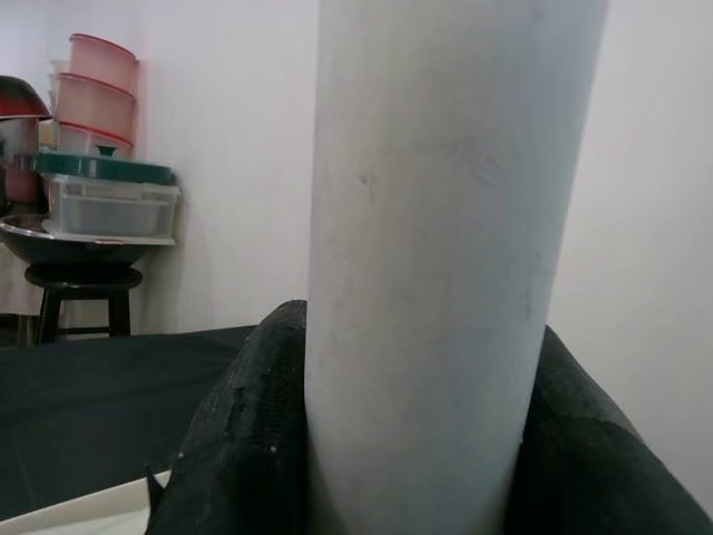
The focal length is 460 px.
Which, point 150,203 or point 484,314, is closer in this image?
point 484,314

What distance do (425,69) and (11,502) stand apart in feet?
1.539

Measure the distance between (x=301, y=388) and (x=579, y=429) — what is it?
38 millimetres

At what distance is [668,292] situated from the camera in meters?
0.465

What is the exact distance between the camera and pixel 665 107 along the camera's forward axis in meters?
0.472

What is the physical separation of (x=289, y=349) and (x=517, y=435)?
3.5 centimetres

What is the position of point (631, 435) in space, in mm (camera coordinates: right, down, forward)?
(35, 22, 58)

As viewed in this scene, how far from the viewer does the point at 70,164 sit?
1004 millimetres

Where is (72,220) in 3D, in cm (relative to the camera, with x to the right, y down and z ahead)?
(-65.0, -10.7, 101.1)

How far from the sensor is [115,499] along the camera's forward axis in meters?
0.353

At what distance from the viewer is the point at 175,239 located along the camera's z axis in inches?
46.95

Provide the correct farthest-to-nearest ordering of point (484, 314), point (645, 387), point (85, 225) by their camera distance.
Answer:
1. point (85, 225)
2. point (645, 387)
3. point (484, 314)

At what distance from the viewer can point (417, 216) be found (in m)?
0.056

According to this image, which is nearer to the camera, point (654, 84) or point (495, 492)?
point (495, 492)

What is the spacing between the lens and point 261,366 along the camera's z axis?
68 mm

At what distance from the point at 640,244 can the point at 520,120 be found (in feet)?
1.674

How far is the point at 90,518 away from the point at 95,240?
2.776 feet

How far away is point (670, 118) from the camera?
0.470 m

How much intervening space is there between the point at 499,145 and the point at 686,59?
0.553 metres

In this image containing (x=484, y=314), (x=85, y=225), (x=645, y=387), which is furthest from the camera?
(x=85, y=225)

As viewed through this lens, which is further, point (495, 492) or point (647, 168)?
point (647, 168)

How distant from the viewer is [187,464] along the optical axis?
0.193 feet

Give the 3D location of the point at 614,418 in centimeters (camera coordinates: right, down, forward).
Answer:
(3.4, 2.0, 6.0)
